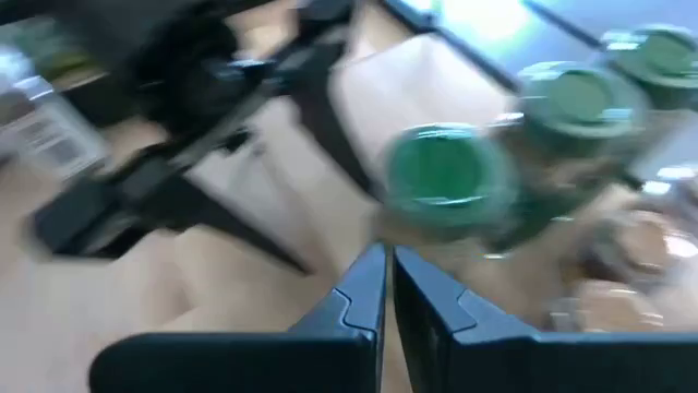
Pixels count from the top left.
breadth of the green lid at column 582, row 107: 48 mm.
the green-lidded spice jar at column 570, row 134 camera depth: 132 mm.
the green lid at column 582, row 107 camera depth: 137 mm.
